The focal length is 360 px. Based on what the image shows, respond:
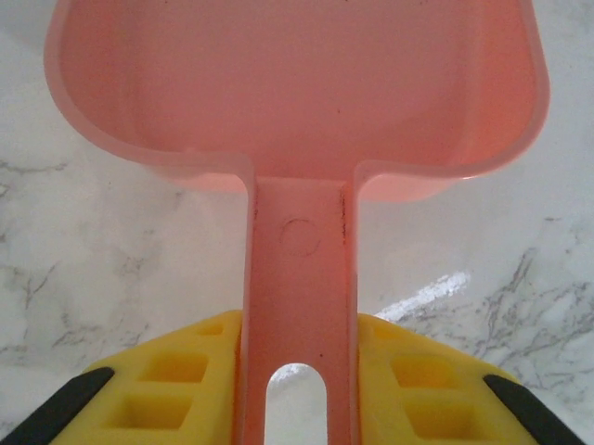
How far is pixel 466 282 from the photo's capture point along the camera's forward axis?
0.497 feet

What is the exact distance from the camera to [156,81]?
129mm

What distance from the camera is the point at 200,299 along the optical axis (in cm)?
13.9

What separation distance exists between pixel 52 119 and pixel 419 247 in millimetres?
149

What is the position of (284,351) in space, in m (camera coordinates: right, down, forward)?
(-0.002, 0.029, 0.080)

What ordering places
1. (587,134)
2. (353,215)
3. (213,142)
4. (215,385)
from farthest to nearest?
1. (587,134)
2. (213,142)
3. (353,215)
4. (215,385)

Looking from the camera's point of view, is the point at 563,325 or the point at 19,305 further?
the point at 563,325

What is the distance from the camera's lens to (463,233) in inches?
5.93

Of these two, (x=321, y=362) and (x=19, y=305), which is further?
(x=19, y=305)

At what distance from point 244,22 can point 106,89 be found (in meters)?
0.055

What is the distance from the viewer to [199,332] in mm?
81

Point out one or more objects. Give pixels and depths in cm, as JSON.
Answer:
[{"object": "pink dustpan", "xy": [297, 83], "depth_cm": 13.0}]

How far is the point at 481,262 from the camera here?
15.2cm

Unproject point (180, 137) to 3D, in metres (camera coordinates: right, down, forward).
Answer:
(-0.040, -0.029, 0.127)

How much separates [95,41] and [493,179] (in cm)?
15.6

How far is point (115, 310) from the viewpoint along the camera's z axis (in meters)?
0.135

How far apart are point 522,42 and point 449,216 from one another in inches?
2.64

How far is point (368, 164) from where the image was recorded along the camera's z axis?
8.6 cm
